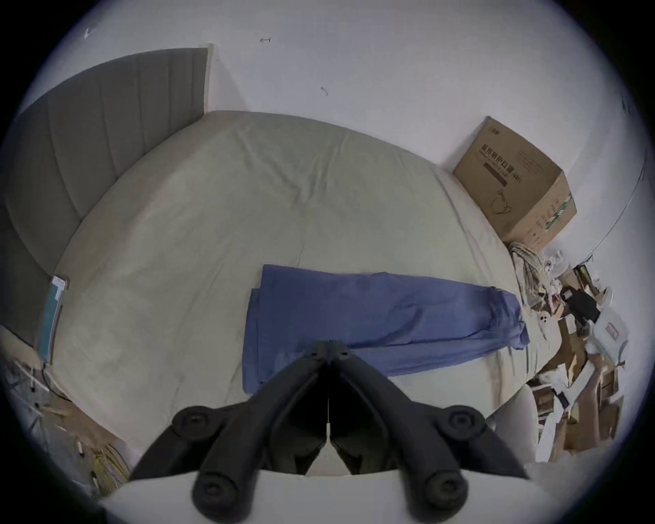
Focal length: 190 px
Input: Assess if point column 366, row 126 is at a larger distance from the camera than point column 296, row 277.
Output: yep
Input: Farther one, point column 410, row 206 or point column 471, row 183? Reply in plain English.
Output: Comparing point column 410, row 206 with point column 471, row 183, the object at greater depth is point column 471, row 183.
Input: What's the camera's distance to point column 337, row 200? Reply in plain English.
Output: Along the camera's viewing axis, point column 337, row 200 is 413 millimeters out.
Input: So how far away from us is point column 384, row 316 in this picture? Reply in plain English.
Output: By my estimate, point column 384, row 316 is 271 millimeters from the camera.
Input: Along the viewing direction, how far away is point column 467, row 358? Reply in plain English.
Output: The depth of point column 467, row 358 is 268 millimeters.
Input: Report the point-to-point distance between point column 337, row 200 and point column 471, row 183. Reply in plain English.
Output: The vector from point column 337, row 200 to point column 471, row 183 has a length of 1006 millimeters.
